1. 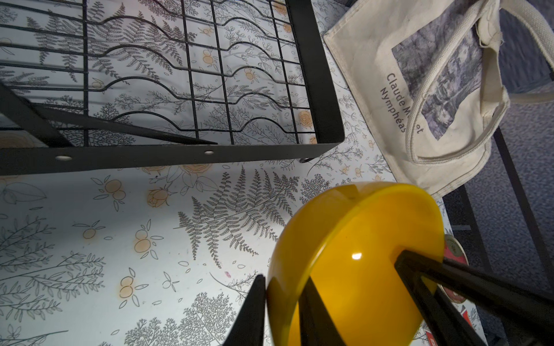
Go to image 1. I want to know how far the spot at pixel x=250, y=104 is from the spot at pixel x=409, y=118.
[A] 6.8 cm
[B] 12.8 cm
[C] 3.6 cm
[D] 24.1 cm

D

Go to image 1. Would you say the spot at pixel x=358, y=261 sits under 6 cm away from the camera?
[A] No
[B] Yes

A

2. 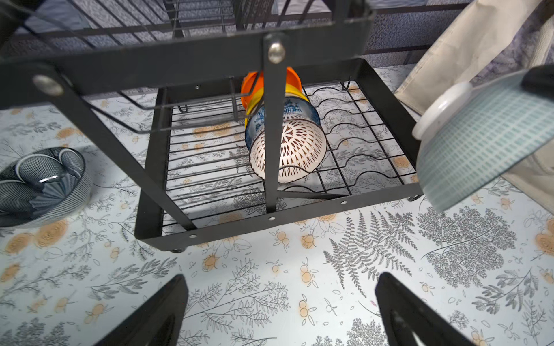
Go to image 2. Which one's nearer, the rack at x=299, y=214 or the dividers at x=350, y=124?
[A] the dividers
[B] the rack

B

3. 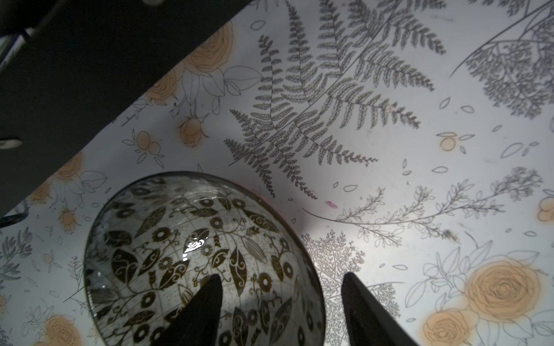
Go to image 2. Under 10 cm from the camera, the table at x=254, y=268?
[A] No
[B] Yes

A

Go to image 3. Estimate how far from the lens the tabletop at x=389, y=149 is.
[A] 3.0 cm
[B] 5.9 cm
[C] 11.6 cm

C

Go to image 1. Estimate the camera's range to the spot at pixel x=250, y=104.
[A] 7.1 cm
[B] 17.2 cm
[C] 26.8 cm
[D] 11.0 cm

C

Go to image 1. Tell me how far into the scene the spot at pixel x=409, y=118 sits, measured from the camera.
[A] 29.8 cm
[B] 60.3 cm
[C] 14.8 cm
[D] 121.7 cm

A

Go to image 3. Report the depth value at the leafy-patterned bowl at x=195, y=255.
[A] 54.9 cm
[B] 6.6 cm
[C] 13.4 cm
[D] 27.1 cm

C

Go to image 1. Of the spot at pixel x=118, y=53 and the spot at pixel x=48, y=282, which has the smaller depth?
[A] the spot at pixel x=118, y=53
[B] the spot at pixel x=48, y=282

B

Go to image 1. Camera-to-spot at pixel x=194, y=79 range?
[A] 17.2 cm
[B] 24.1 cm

B

